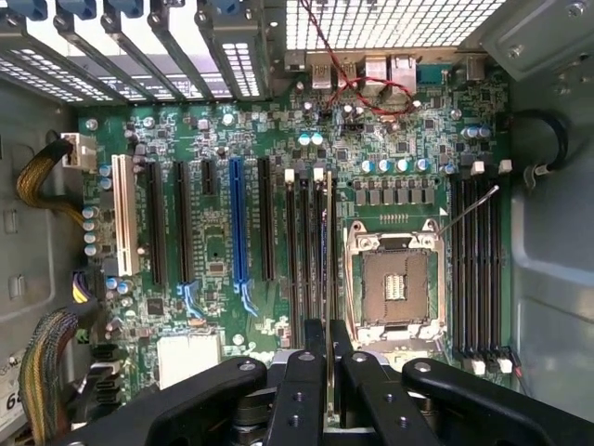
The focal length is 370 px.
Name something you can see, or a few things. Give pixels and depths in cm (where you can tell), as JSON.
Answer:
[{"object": "ram", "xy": [329, 270]}, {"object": "CPU socket", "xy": [390, 278], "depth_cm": 27.8}]

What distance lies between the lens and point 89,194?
27.0 centimetres

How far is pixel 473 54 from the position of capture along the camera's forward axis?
24.5cm

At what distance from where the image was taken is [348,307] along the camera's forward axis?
0.278 metres

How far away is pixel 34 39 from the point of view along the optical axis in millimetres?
165

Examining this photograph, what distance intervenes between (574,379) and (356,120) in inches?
8.66

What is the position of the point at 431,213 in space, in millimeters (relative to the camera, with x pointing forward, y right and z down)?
(277, 102, -11)

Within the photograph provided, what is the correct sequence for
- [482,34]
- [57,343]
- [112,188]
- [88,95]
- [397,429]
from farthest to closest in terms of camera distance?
[112,188] > [88,95] > [482,34] > [57,343] > [397,429]

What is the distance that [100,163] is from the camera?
0.268 metres

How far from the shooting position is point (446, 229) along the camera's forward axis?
278 mm

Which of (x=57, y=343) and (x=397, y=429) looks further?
(x=57, y=343)

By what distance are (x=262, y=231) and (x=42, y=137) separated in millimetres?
159

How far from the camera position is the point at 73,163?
244mm

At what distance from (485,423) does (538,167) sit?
0.726 feet

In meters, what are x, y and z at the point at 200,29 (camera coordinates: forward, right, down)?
(0.162, -0.043, -0.089)

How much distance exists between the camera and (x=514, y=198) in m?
0.277

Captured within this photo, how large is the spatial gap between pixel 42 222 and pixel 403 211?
25.0 cm

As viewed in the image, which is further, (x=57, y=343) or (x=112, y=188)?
(x=112, y=188)
